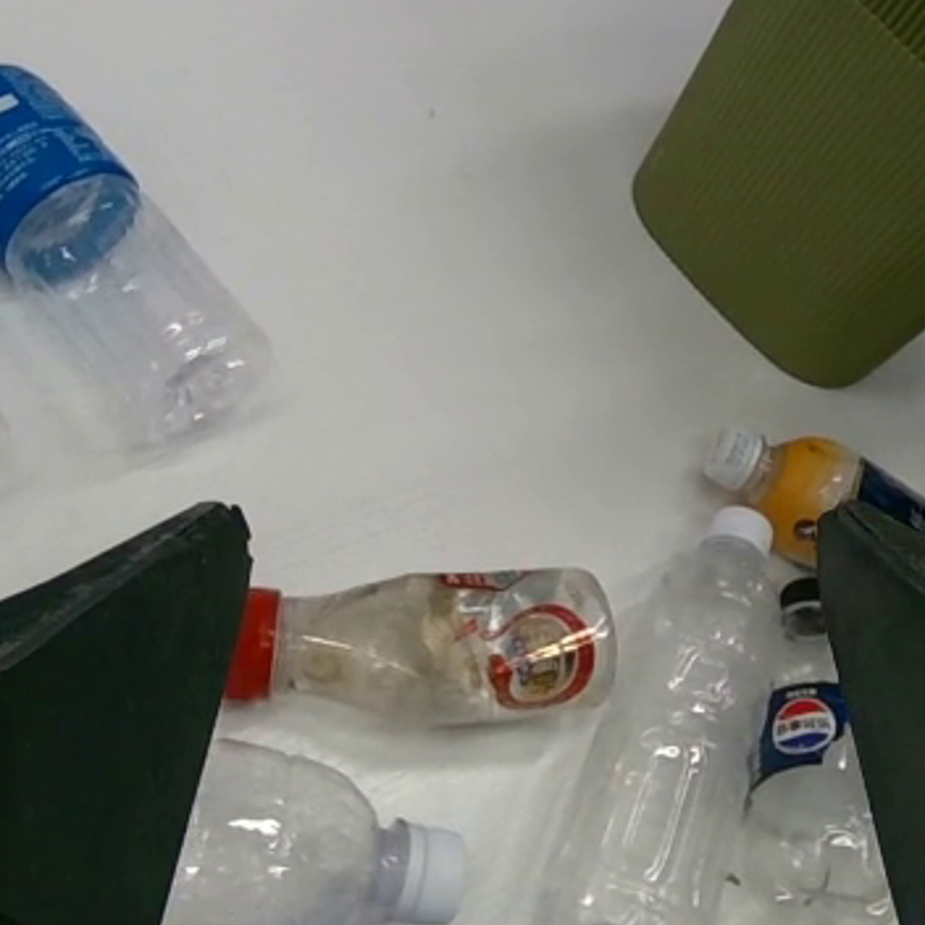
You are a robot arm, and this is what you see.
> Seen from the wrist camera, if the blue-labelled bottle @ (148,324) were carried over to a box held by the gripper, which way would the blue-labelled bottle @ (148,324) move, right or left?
right
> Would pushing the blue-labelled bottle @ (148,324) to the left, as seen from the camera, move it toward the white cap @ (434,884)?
no
